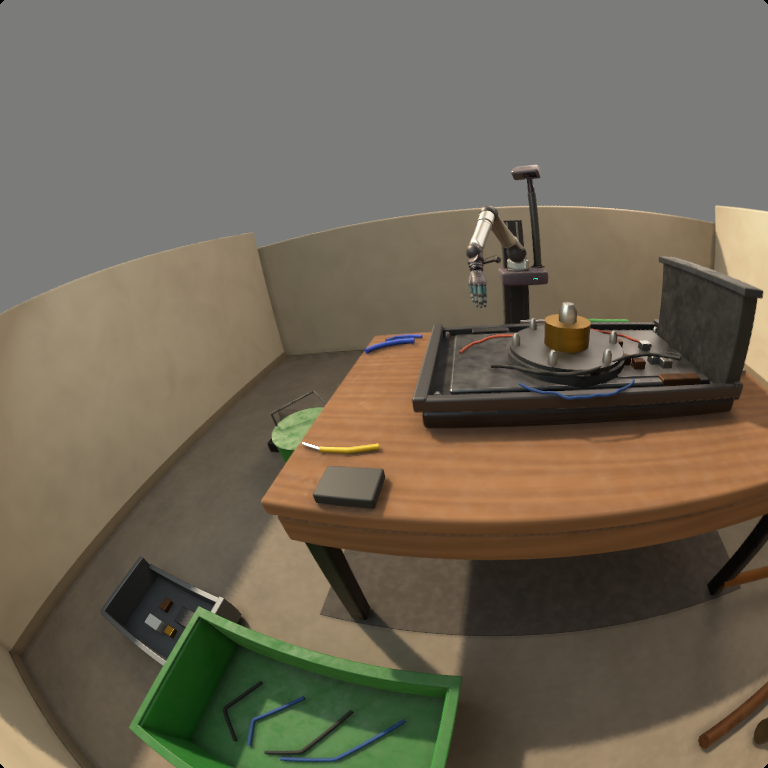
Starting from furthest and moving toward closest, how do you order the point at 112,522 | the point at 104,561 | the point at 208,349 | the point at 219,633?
the point at 208,349
the point at 112,522
the point at 104,561
the point at 219,633

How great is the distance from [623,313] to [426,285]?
7.098ft

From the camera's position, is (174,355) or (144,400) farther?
(174,355)

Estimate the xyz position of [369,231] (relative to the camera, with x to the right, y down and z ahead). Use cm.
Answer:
(-14.6, -153.1, 302.4)

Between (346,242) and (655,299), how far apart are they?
339.2cm

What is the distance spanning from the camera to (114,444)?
5.507ft

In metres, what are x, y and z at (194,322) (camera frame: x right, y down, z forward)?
(-1.658, -0.538, 2.485)

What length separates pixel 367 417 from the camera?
0.964 m

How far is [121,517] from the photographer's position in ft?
5.361

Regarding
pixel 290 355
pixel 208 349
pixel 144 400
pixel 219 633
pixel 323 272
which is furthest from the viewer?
pixel 290 355

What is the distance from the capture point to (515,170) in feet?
5.047

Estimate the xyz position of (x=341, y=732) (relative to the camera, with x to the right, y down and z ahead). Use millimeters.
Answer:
(-139, 1138, 615)

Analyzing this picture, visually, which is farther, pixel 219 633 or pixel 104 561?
pixel 104 561

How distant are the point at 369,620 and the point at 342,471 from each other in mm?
810

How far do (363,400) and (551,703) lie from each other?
4.178 ft

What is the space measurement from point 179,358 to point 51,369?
3.769ft

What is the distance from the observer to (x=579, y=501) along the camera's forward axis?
21.34 inches

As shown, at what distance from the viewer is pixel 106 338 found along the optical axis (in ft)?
5.383

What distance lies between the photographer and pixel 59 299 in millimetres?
1251

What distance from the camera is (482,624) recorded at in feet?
3.138

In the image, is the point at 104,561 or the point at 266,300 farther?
the point at 266,300

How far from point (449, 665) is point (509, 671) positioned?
0.219 meters

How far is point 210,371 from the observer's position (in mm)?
2687
